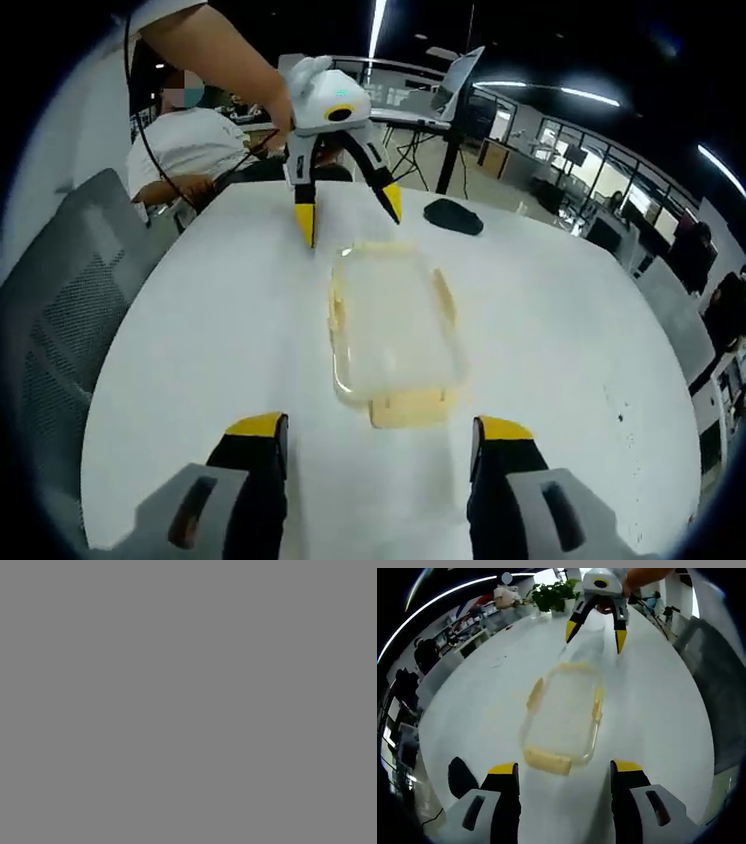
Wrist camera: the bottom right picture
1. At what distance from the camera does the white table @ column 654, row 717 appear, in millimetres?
That's 152 millimetres.
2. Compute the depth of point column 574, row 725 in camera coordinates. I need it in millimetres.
Its depth is about 173 millimetres.
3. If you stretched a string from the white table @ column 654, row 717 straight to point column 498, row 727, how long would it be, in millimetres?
~264 millimetres
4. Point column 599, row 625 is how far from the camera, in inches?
About 16.5 inches.
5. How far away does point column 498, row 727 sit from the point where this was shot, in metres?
About 0.197 metres.
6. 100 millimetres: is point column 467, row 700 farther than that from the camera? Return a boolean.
true
